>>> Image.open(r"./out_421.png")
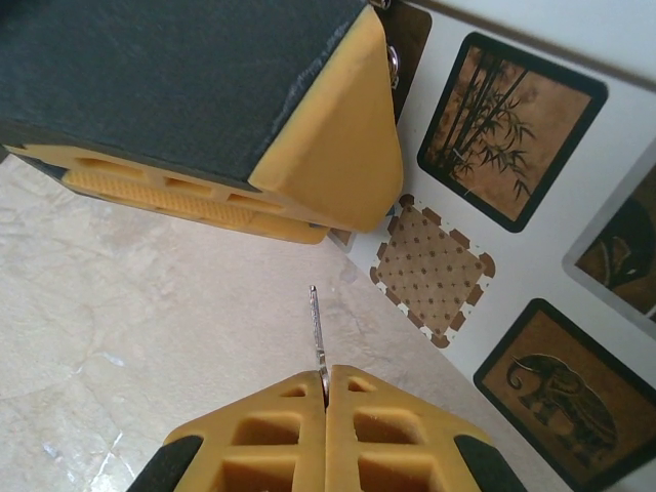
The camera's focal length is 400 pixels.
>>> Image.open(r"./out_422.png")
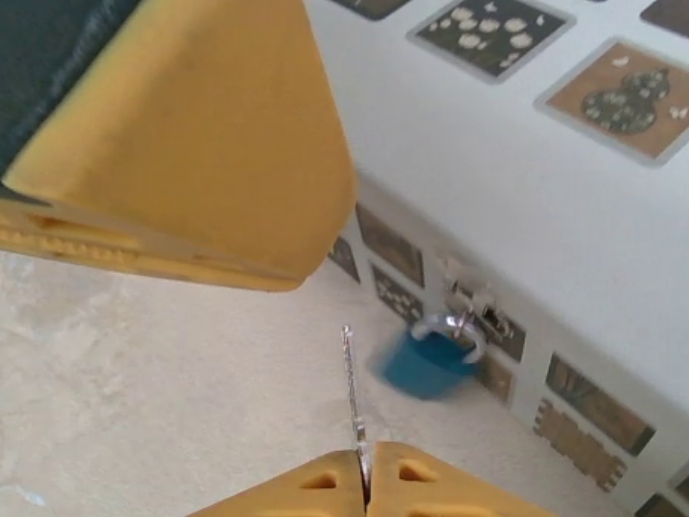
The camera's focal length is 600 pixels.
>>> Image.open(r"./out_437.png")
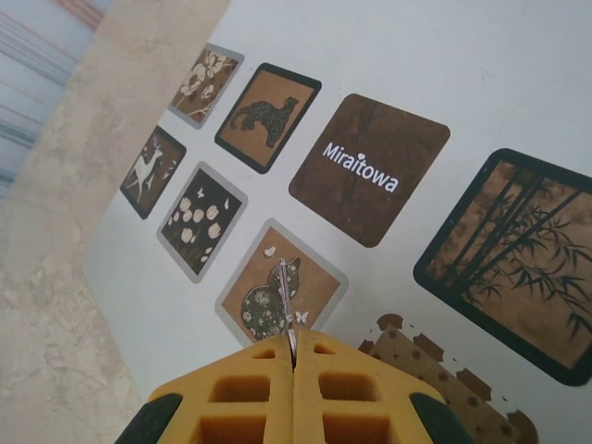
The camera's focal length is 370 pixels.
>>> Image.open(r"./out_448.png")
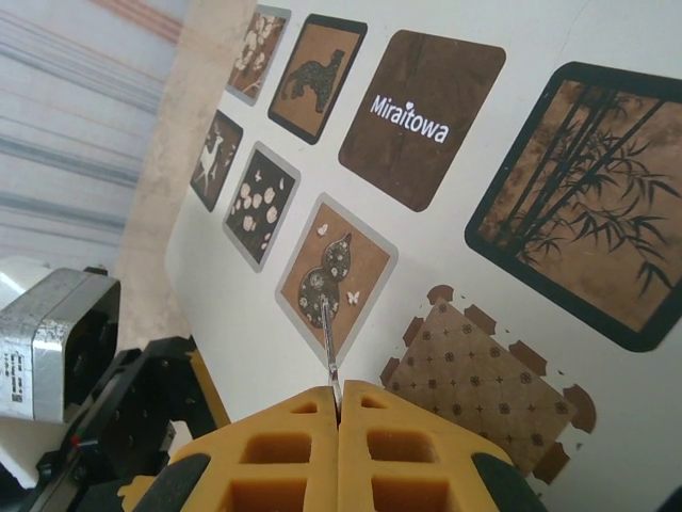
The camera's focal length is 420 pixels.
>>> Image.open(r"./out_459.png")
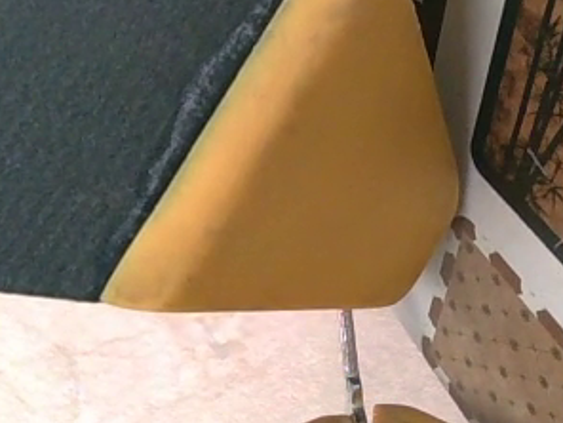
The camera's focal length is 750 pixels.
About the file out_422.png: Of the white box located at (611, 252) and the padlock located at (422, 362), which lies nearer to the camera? The white box
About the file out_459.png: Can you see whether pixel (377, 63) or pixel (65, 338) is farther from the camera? Pixel (65, 338)
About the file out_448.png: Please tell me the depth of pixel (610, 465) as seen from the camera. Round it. About 6cm
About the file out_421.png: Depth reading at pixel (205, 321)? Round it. About 22cm
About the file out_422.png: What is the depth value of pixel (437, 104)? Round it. About 17cm
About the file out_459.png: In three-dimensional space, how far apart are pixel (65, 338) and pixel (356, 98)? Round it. About 18cm
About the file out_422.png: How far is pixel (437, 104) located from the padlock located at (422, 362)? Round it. About 8cm
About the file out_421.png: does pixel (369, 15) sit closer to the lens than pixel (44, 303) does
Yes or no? Yes
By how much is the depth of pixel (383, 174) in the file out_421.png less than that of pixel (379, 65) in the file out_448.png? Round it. 4cm
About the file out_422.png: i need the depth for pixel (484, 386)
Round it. About 20cm
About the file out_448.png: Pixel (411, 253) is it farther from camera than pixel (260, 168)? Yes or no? No
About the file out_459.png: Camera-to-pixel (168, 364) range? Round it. About 21cm
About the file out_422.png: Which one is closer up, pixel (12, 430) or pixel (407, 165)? Pixel (407, 165)
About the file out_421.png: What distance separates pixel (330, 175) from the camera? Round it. About 7cm
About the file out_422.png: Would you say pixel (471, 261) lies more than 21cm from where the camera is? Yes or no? No
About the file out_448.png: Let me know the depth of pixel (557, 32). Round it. About 8cm
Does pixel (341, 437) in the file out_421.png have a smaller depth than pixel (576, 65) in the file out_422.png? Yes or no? Yes
